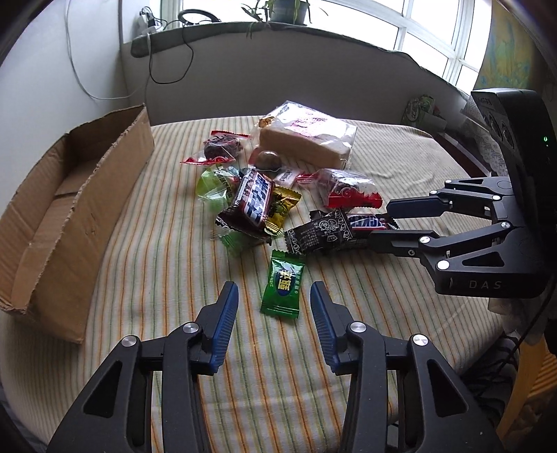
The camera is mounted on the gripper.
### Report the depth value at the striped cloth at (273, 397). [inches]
~3.9 inches

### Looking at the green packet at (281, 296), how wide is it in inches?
~0.9 inches

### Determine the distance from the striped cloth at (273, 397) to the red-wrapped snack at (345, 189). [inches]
~6.2 inches

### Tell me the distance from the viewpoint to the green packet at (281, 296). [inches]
~5.3 inches

